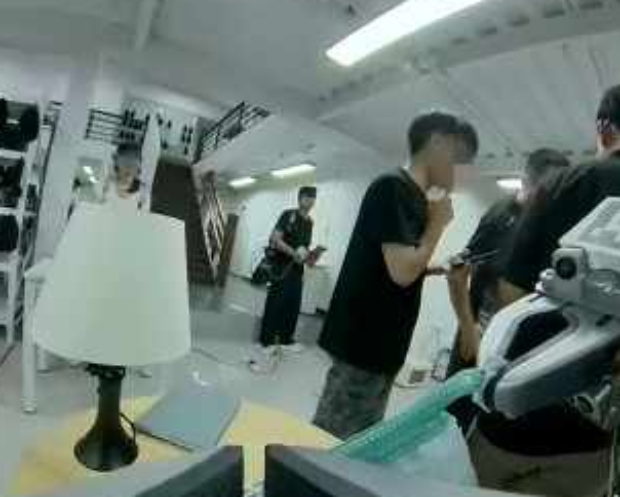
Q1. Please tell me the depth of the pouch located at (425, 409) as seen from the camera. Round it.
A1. Somewhere near 0.17 m.

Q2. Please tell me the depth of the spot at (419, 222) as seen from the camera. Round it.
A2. Somewhere near 0.93 m.

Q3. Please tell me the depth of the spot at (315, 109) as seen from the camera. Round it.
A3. Somewhere near 3.67 m.

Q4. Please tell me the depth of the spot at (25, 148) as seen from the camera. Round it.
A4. Somewhere near 1.70 m.

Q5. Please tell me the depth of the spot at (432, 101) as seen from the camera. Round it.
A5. Somewhere near 3.09 m.

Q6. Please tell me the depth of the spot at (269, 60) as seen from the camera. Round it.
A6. Somewhere near 2.96 m.

